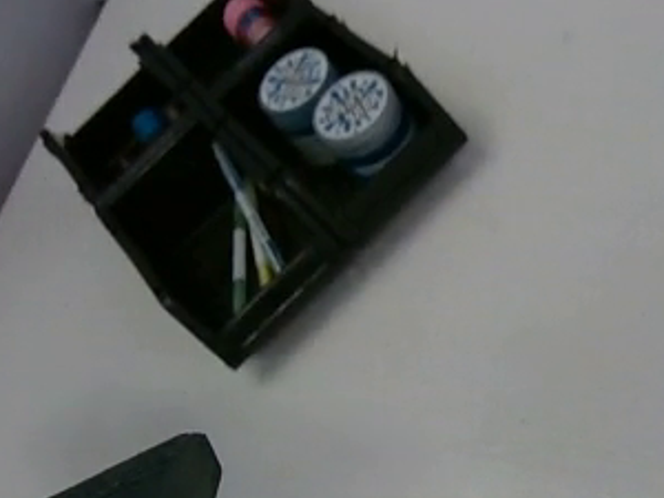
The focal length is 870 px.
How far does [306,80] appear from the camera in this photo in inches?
27.23

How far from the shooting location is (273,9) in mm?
836

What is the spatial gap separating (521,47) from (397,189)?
16.7 centimetres

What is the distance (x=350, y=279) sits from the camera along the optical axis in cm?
66.5

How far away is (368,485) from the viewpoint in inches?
22.24

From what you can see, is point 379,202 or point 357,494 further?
point 379,202

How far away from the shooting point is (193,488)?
145 millimetres

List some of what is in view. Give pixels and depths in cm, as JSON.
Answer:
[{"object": "tray", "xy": [222, 346], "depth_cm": 63.6}]

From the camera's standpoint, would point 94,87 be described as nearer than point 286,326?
No

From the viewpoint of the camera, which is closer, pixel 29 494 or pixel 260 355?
pixel 260 355

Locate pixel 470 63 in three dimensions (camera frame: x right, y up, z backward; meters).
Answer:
(0.114, 0.151, -0.720)

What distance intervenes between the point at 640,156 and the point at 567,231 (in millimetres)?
74

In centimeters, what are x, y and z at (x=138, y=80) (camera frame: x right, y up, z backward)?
(-17.5, 15.3, -87.2)

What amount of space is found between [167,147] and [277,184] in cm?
13.0

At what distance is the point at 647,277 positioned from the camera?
536 mm

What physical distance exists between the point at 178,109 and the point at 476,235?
0.363 m

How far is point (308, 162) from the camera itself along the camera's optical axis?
2.425 ft

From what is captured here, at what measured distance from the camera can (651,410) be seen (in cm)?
48.9
